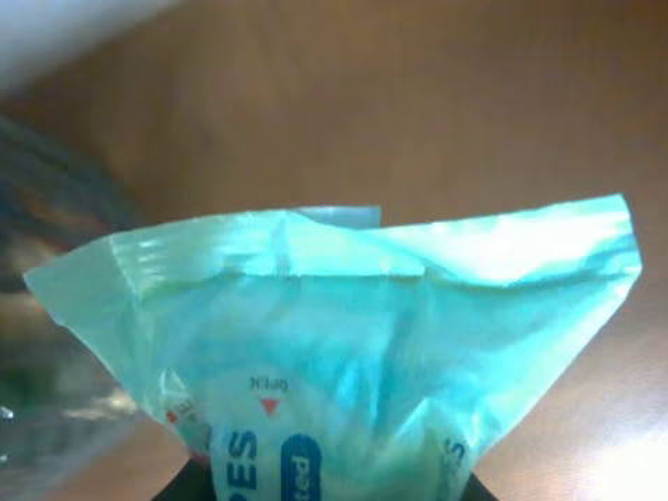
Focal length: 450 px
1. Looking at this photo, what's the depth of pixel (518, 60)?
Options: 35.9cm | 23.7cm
35.9cm
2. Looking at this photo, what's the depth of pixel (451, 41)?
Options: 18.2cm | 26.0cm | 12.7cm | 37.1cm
37.1cm
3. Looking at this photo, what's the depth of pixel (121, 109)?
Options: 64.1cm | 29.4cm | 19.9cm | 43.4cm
43.4cm
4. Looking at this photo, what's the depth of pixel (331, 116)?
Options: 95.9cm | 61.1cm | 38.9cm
38.9cm
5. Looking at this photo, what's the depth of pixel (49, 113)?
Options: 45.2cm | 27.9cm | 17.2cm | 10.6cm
45.2cm
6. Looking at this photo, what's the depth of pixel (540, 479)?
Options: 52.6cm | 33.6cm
33.6cm
